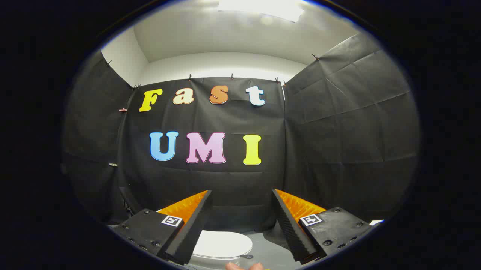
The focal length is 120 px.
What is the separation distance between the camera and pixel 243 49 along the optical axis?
5.628ft

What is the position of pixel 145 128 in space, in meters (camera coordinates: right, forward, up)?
(-1.051, 0.961, 0.092)

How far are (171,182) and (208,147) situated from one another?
55.2cm

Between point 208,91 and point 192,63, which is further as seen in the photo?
point 192,63

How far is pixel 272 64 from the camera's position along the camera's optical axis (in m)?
1.827

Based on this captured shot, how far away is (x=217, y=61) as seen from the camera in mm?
1663

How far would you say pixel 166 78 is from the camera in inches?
50.66

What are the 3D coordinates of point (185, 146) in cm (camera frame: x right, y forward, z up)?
(-53.5, 102.2, -10.3)

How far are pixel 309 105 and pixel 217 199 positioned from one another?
125.7cm

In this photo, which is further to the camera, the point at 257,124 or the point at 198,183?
the point at 257,124

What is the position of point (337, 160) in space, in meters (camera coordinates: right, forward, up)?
(0.604, 0.593, -0.179)

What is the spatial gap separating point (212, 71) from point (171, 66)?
95.0 cm

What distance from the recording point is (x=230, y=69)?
1.647 meters

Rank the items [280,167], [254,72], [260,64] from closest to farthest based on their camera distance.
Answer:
[280,167], [254,72], [260,64]

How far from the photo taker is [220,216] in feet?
2.956

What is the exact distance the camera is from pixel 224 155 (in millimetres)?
1054

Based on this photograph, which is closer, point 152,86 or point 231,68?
point 152,86

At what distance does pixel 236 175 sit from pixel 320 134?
0.808 meters

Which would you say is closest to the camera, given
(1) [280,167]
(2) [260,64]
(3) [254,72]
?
(1) [280,167]

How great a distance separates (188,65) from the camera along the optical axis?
5.133 feet

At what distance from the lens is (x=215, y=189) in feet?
3.178

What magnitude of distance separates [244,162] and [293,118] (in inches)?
26.49

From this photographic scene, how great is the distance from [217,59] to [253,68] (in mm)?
685
